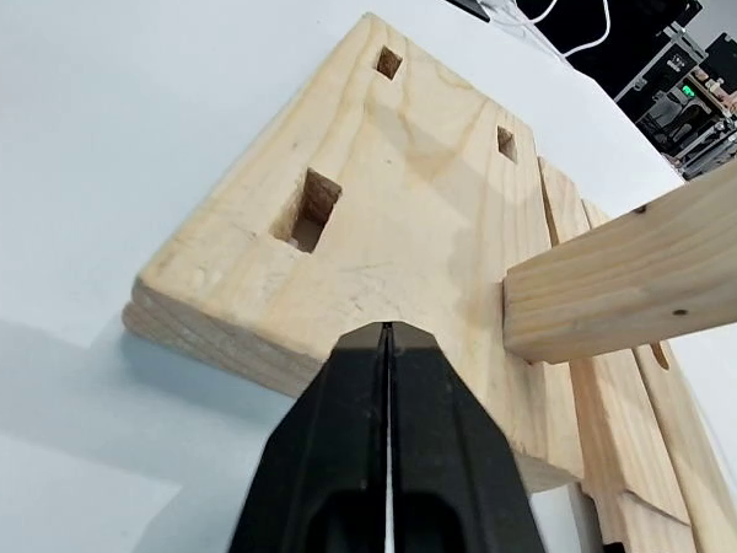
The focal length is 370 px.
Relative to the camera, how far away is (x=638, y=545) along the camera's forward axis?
111 mm

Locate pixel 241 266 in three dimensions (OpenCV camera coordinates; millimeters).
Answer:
(-31, -2, 94)

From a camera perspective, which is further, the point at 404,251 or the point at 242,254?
the point at 404,251

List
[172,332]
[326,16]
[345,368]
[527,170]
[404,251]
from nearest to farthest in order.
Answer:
[345,368] → [172,332] → [404,251] → [527,170] → [326,16]

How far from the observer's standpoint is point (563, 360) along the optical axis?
118 mm

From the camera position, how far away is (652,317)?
0.331ft

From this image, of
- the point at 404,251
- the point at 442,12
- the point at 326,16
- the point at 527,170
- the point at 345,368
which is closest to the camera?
the point at 345,368

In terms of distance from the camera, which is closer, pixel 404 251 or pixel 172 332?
pixel 172 332

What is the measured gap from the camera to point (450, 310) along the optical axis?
0.118 metres

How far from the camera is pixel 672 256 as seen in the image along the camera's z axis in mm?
100

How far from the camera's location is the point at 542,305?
0.387ft

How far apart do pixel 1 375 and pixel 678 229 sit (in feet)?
0.563

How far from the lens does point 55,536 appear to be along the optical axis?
0.069 meters

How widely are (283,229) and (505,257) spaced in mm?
88

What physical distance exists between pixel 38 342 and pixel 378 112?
14.3 cm

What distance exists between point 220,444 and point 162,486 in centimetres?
1.4

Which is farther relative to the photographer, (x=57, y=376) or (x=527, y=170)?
(x=527, y=170)

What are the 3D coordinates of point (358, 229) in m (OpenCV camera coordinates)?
(-0.003, -0.015, 0.119)

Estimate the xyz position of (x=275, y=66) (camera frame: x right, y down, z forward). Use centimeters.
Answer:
(-4.7, -10.7, 20.3)

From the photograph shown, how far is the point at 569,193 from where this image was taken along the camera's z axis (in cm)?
23.7

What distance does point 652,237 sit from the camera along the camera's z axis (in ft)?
0.351

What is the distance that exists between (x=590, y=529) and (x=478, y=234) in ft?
0.385

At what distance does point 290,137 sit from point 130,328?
0.253 ft
